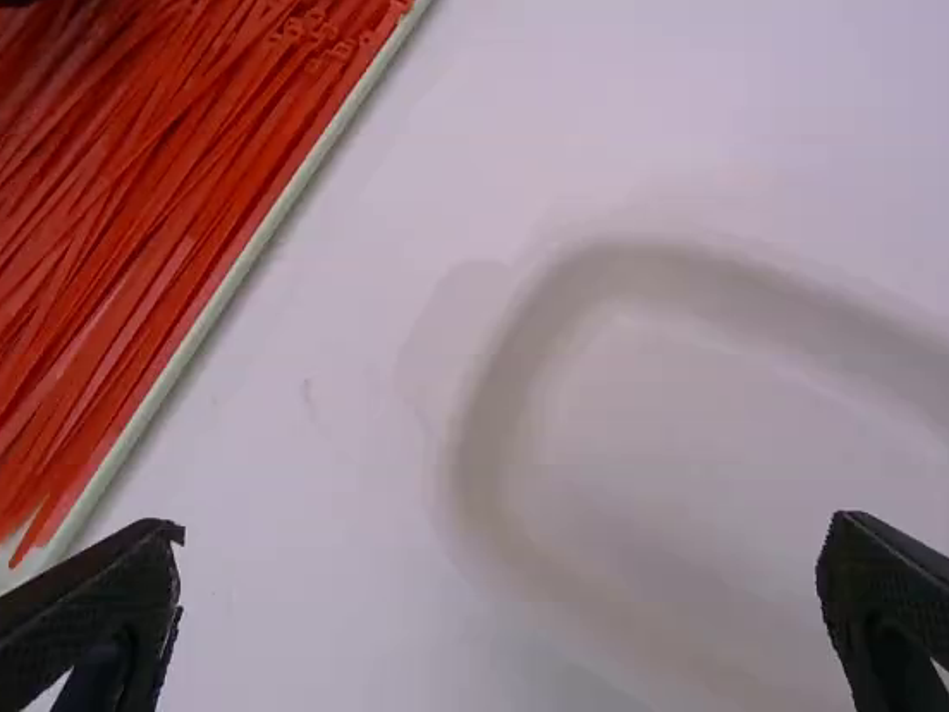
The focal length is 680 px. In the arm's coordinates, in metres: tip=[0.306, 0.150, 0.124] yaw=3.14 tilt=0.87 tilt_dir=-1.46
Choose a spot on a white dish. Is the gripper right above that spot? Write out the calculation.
White dish: at (483, 403)
Going straight down, the gripper lands at: (563, 579)
Gap right in the image ~ -0.024 m
Gap up in the image ~ 0.058 m
Image right, in the arm's axes = (cos(yaw), sin(yaw)) = (cos(3.14), sin(3.14)) = (-1.000, 0.002)
Image up, in the arm's axes = (-sin(yaw), cos(yaw)) = (-0.002, -1.000)
Move = gap right * image right + gap up * image up = -0.024 * (-1.000, 0.002) + 0.058 * (-0.002, -1.000) = (0.024, -0.058) m
Target = tip + move = (0.306, 0.150) + (0.024, -0.058) = (0.330, 0.092) m
Distance to move = sqrt(0.024**2 + (-0.058)**2) = 0.063 m
Lined up (within 0.02 m)? 0.063 >= 0.02, so no
